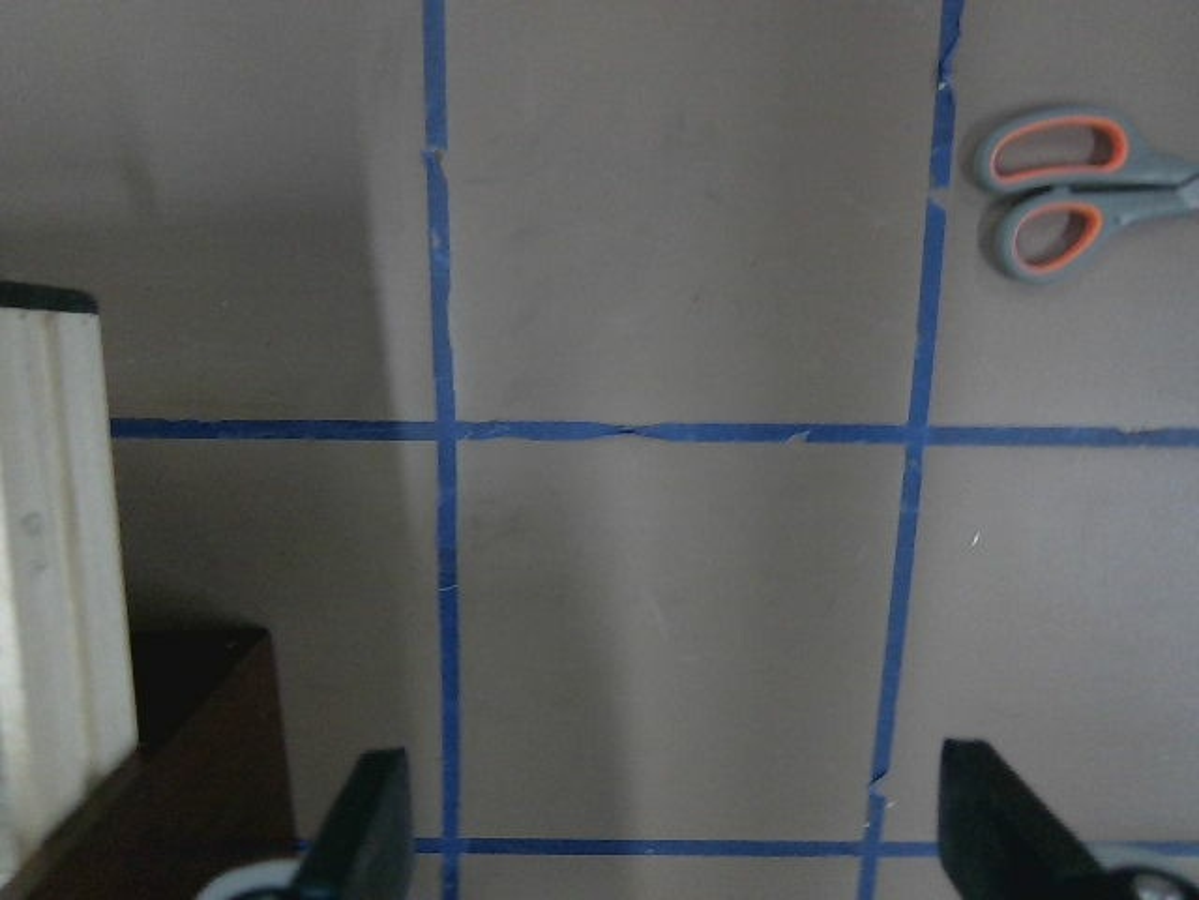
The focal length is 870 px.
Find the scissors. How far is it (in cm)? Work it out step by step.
Position in the image: (1089, 197)
Opposite edges: (1047, 109), (1110, 237)
Span in the image = √((1110 − 1047)² + (237 − 109)²) = 143 px
True span ≈ 6.7 cm
Distance = focal length × true span / span in the image = 870 × 6.7 / 143 = 40.8 cm
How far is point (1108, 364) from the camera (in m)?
0.434
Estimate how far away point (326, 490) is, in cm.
44.7
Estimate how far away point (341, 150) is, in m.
0.410
